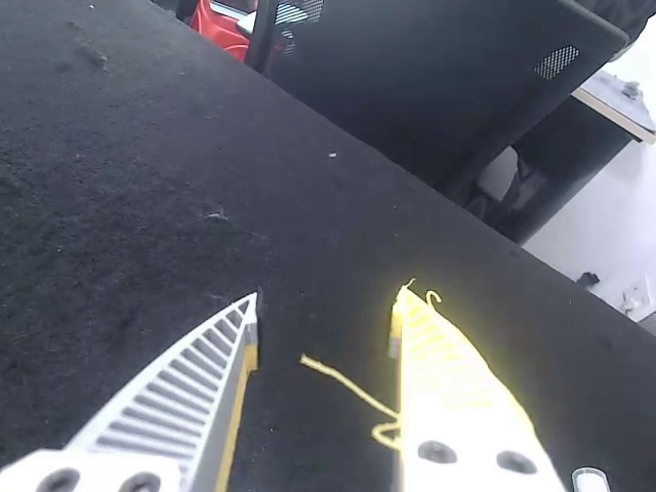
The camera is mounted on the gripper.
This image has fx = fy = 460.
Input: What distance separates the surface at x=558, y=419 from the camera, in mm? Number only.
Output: 311
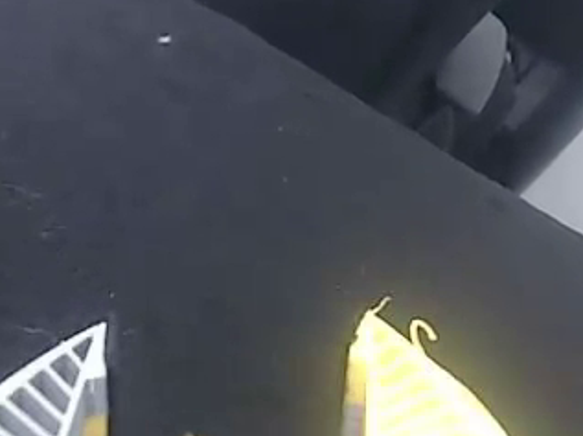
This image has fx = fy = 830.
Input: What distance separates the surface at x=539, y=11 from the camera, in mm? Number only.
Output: 1996
